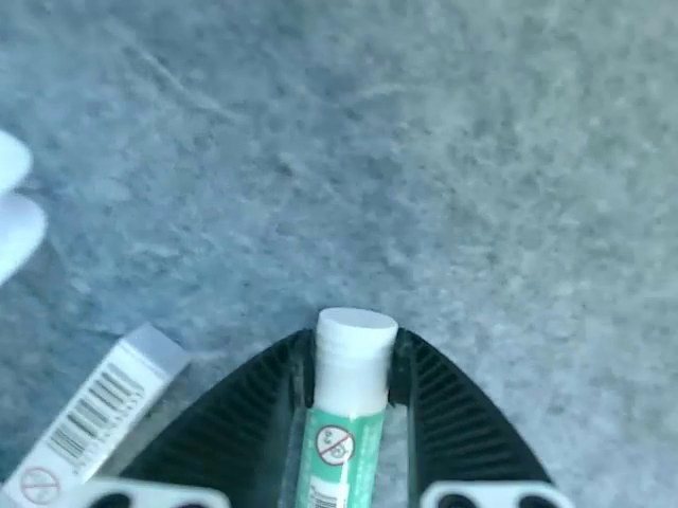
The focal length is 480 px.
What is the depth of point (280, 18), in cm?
11.6
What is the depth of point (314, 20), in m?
0.116
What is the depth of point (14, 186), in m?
0.117
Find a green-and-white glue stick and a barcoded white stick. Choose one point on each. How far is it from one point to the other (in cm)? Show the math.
Green-and-white glue stick: pixel (350, 361), depth ≈ 11.2 cm
Barcoded white stick: pixel (96, 424), depth ≈ 11.6 cm
Offset across the image ≈ 6.3 cm
Depth offset = 11.6 - 11.2 = 0.4 cm
Straight-line distance = √(offset across the image² + depth offset²) = √(6.3² + 0.4²) = 6.3 cm
